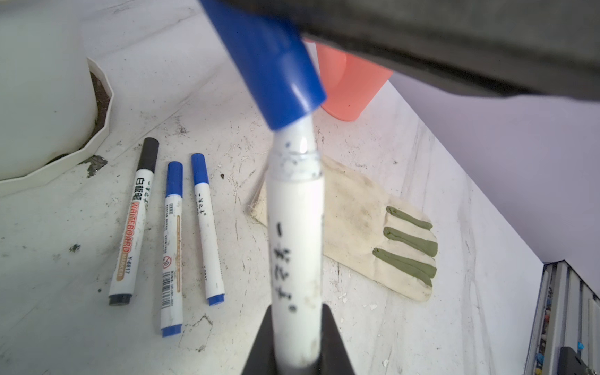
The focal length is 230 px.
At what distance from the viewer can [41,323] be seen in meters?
0.15

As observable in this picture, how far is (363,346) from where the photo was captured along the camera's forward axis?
230mm

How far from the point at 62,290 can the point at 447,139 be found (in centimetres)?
65.9

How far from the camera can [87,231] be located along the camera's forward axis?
0.18 m

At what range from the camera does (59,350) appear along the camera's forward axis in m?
0.15

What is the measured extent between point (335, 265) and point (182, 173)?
0.596 feet

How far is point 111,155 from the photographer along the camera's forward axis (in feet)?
0.71

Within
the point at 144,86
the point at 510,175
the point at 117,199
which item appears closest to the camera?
the point at 117,199

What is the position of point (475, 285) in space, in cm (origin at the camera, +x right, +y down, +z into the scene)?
(25.5, 13.3, 34.1)

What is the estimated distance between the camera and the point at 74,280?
0.543 ft

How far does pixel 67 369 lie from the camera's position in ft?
0.48

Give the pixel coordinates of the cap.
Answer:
[272, 63]

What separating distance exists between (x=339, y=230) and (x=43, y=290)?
0.25 meters

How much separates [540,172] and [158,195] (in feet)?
2.13

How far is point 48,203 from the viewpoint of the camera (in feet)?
0.59

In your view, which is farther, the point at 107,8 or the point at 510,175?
the point at 510,175

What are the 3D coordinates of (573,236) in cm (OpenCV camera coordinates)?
(53.2, 8.9, 45.5)

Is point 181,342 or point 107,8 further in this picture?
point 107,8
